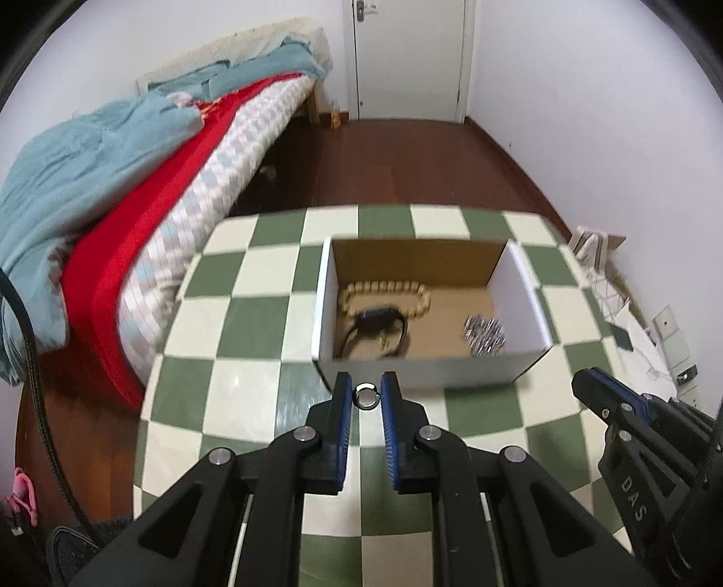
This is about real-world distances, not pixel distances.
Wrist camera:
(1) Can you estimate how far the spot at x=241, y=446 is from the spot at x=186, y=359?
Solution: 12.1 cm
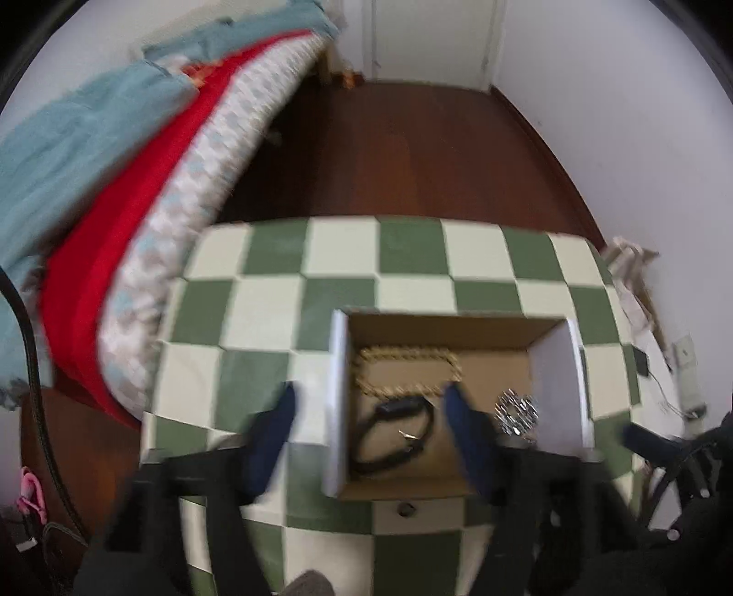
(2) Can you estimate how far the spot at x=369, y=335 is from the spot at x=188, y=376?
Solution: 19.1 cm
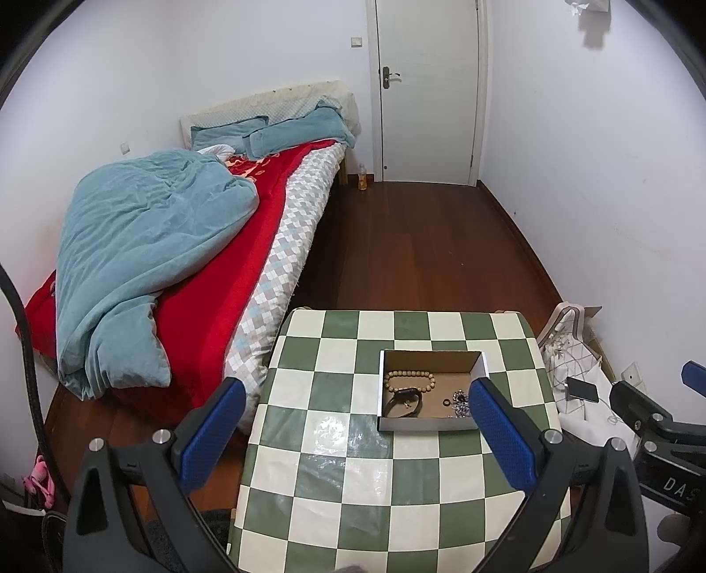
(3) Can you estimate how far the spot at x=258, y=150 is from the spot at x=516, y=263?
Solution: 183.8 cm
